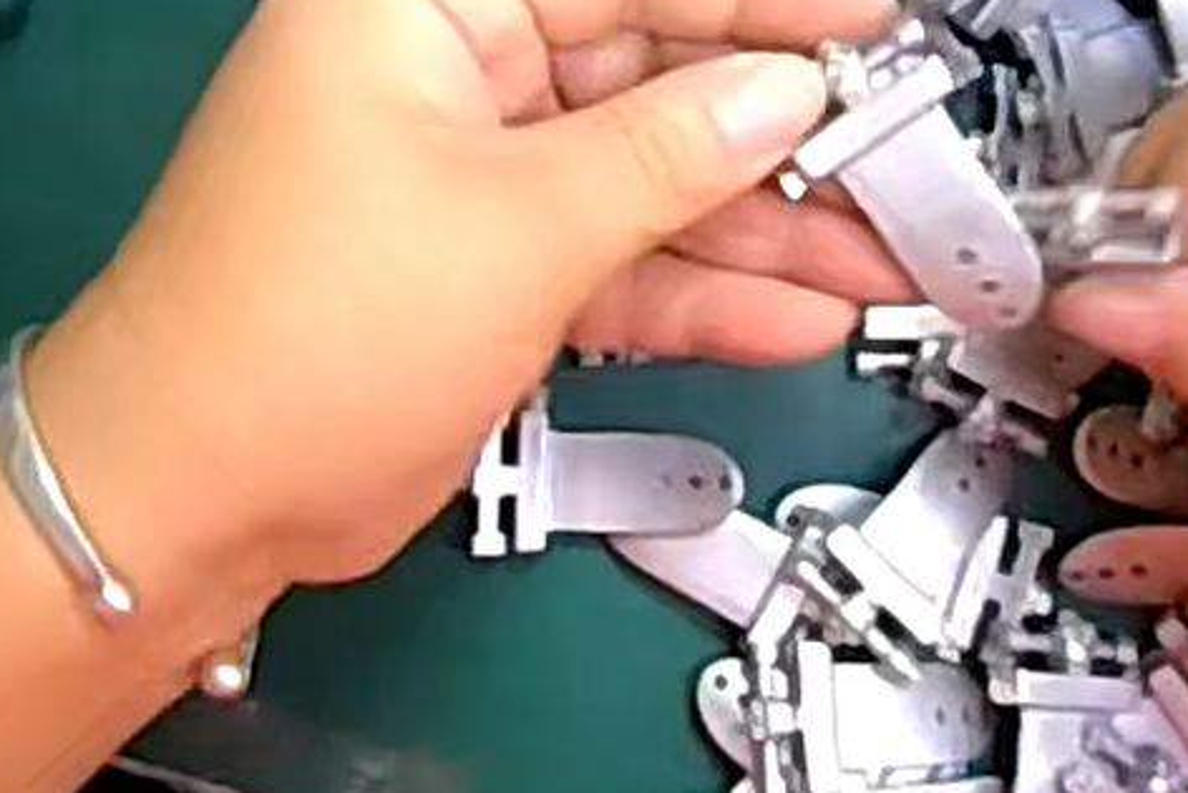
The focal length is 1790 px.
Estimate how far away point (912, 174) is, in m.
0.250
